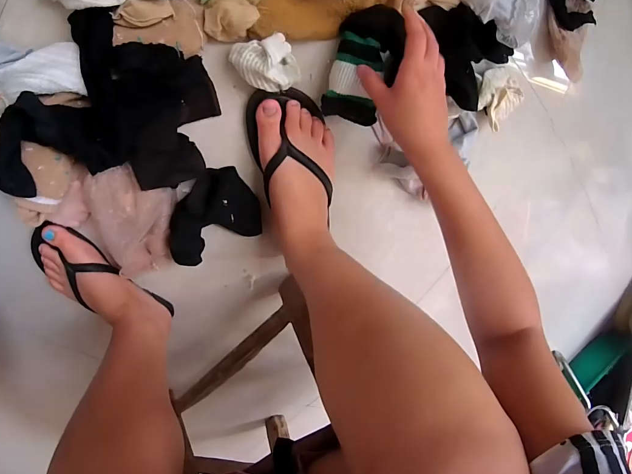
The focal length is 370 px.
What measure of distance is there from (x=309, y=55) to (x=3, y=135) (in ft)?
1.12

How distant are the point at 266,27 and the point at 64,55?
208 millimetres

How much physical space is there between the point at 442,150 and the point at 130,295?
404 mm

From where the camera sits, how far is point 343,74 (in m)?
0.38

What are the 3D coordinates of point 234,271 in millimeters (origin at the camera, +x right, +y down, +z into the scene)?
(-116, 50, 531)

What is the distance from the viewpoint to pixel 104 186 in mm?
350

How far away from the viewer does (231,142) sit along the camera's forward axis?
42.2 centimetres

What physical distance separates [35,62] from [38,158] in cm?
9.9

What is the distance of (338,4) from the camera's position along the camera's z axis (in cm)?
35.1

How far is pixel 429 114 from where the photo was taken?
0.33m

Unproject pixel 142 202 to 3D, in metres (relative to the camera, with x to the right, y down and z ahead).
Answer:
(-0.193, -0.037, 0.385)

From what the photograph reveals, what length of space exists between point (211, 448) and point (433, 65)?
0.84 metres

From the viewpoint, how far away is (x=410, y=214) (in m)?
0.58

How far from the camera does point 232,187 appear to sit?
16.67 inches

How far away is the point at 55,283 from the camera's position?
16.25 inches

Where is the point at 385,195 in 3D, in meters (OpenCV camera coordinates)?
(0.103, -0.059, 0.542)

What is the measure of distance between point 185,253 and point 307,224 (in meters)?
0.15

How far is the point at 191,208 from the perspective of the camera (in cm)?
40.9
